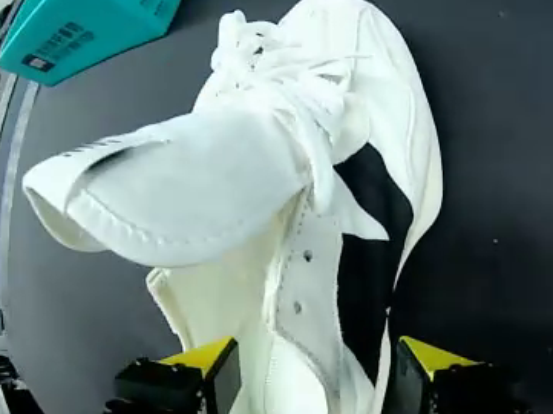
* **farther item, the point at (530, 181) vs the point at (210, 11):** The point at (210, 11).
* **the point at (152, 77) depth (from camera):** 302 millimetres.
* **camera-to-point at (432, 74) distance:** 175 millimetres.
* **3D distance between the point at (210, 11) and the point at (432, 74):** 225 millimetres.
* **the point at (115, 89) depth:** 336 millimetres.
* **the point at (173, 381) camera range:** 74 millimetres.
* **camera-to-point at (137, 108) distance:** 306 millimetres.
